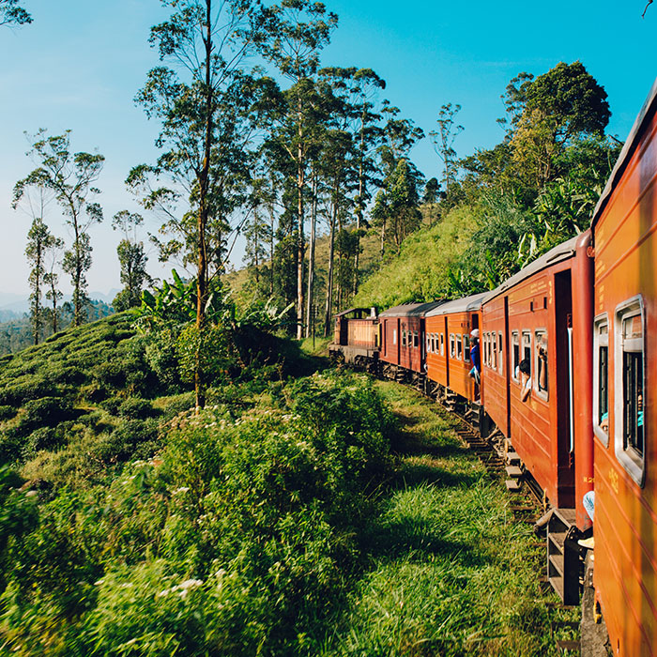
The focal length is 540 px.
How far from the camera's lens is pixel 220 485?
6270 mm

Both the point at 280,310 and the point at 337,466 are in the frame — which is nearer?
the point at 337,466

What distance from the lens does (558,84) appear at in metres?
37.1

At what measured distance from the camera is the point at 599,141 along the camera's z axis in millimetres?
28172

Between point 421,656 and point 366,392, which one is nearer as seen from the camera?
point 421,656

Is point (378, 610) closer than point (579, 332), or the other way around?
point (579, 332)

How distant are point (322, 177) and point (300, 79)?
7834 mm

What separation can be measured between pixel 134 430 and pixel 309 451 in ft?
36.4

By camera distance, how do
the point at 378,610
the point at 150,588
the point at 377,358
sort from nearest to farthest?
the point at 150,588
the point at 378,610
the point at 377,358

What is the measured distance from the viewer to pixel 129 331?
34.3m

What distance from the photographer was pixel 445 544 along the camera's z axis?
628 cm

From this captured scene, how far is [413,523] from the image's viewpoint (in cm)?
686

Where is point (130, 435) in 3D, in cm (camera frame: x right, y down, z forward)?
(-582, 314, 1580)

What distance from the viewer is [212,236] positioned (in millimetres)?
19500

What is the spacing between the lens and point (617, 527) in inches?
107

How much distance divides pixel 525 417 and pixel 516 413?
0.70m

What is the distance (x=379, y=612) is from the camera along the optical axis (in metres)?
4.91

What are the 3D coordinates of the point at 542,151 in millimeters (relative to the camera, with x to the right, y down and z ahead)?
(13303, -10974, 33281)

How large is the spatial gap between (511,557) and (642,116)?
16.7 feet

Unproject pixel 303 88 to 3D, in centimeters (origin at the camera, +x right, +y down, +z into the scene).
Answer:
(-169, -1627, 3641)

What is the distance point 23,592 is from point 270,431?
453 centimetres

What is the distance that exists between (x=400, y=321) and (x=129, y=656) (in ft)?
61.1

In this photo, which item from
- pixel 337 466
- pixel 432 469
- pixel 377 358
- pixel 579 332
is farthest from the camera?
pixel 377 358
